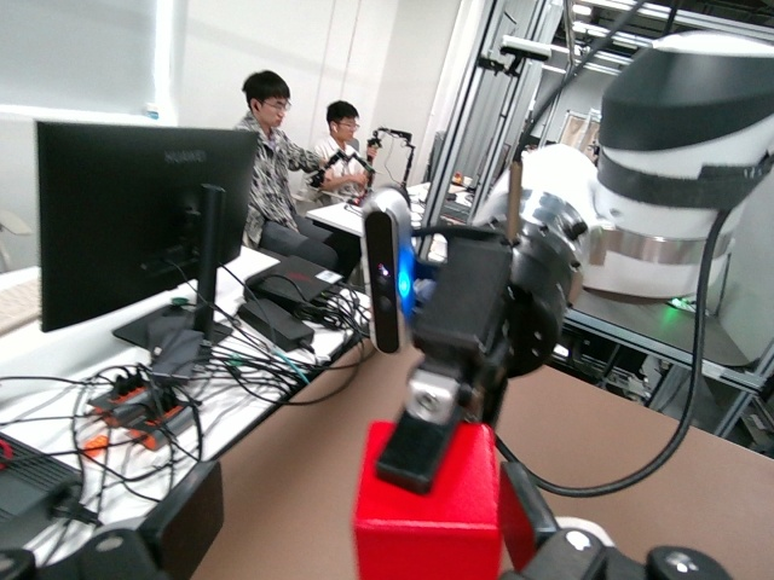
Work out how much the end effector should move sideways and vertically to point at the red block. Answer in m. Leave out the unit. Count right and up as positive.
[+0.030, -0.035]

Along the direction of approach, how far does the red block lie ahead of the tips? Answer in m. Leave out the unit.
0.019

